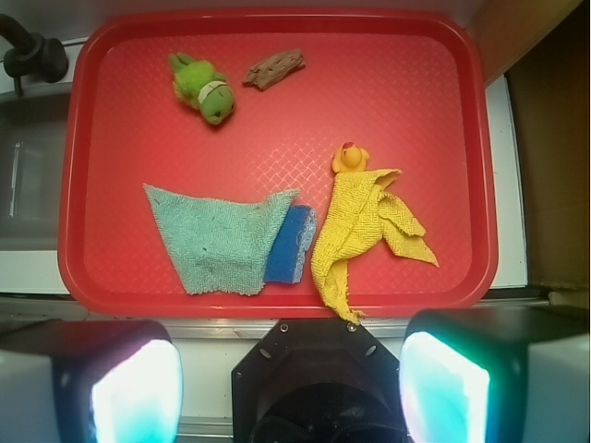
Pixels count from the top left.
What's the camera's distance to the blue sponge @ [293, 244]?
Close to 27.7cm.
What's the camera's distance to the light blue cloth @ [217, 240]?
Close to 28.2cm.
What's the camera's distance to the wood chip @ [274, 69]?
Close to 30.5cm.
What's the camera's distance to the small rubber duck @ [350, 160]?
Close to 28.1cm.
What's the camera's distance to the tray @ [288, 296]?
Close to 28.6cm.
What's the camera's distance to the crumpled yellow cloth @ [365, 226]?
Close to 27.5cm.
